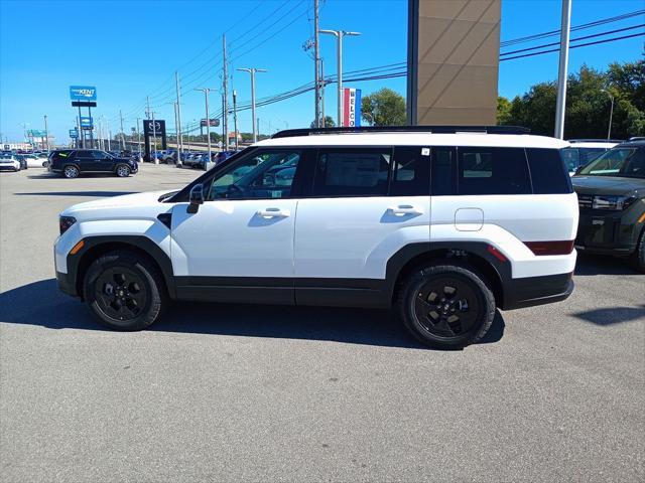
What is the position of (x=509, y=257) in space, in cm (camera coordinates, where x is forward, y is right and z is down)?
(434, 159, 13)

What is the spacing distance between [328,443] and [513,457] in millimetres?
1091

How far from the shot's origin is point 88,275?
4883 millimetres

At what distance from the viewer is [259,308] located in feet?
18.7

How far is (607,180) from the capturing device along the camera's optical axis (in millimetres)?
7805

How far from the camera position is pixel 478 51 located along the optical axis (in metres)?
14.6

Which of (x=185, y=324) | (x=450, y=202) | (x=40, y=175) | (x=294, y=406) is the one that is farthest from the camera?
(x=40, y=175)

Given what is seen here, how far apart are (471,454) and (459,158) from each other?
8.06 ft

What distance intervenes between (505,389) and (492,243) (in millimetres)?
1214

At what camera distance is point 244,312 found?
5.57 metres

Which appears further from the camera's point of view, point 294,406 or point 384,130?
point 384,130

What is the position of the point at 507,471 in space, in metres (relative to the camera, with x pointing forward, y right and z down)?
(2.85, 1.03, 1.29)

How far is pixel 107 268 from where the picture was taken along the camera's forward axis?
486cm

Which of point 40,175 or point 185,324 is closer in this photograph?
point 185,324

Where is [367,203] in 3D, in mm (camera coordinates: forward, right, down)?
(4414, 389, -328)

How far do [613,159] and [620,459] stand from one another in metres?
7.05

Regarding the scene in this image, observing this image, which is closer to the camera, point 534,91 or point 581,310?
point 581,310

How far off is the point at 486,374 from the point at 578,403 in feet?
2.25

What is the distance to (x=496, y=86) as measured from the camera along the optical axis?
14719mm

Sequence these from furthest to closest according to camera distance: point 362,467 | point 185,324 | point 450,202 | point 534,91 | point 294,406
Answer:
point 534,91 > point 185,324 > point 450,202 > point 294,406 > point 362,467

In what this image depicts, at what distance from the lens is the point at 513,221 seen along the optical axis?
432 cm

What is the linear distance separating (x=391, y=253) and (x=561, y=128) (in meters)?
10.4

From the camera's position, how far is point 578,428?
3.29 meters
